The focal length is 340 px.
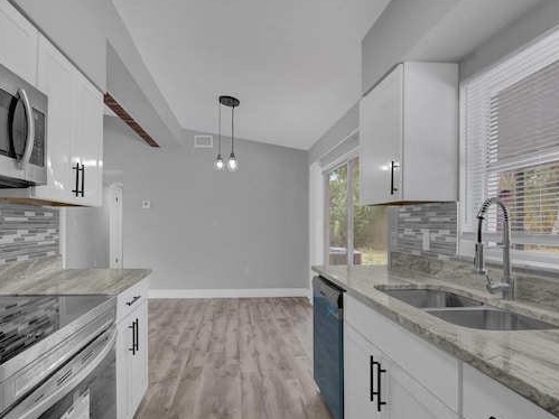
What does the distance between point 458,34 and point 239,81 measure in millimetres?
2168

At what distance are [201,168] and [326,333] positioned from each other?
4005mm

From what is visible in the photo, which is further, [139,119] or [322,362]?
[139,119]

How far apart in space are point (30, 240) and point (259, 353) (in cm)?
219

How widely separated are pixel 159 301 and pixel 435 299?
436 cm

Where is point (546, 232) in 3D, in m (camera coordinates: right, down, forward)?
(1.19, 0.10, 1.65)

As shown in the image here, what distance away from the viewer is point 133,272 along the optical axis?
2.21 meters

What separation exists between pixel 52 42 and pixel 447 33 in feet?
6.57

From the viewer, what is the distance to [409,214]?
2613mm

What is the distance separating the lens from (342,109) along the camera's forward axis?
3.88m

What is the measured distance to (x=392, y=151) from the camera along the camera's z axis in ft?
7.16

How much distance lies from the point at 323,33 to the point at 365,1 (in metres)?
0.40

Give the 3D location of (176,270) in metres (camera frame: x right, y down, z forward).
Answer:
(-1.71, 1.01, 5.46)

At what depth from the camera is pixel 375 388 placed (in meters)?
1.59

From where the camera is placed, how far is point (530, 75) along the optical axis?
174 cm

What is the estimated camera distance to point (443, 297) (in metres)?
1.89

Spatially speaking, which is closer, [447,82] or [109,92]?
[447,82]

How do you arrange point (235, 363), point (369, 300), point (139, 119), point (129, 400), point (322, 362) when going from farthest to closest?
point (139, 119) → point (235, 363) → point (322, 362) → point (129, 400) → point (369, 300)

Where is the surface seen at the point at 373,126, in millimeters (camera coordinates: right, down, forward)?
(637, -573, 2422)

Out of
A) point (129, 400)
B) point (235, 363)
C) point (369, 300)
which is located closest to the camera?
point (369, 300)

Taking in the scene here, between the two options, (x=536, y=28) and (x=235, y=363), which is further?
(x=235, y=363)

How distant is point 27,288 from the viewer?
166 centimetres

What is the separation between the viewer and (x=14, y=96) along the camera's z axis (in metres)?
1.25
